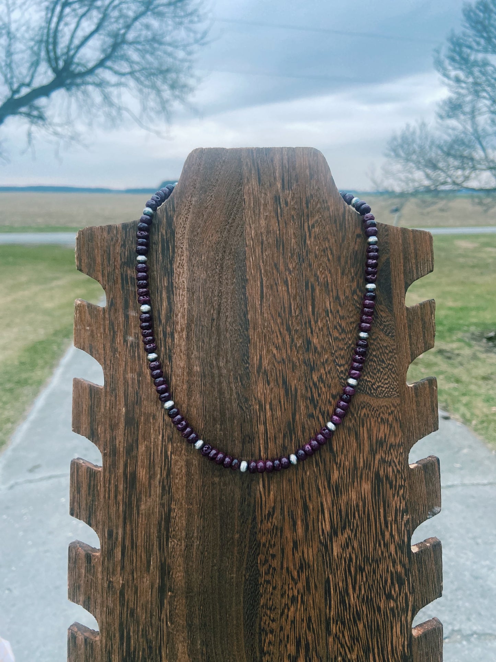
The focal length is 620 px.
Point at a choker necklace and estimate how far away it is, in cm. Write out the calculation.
Location: (161, 379)
Edges: (139, 317), (360, 372)
Size in pixels = √((360 − 139)² + (372 − 317)²) = 228 px
Actual size ≈ 12.1 cm
Depth = focal length × actual size ÷ size in pixels = 620 × 12.1 ÷ 228 = 32.9 cm
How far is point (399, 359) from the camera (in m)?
0.337
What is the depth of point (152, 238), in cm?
32.9
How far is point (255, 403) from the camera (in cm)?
33.2
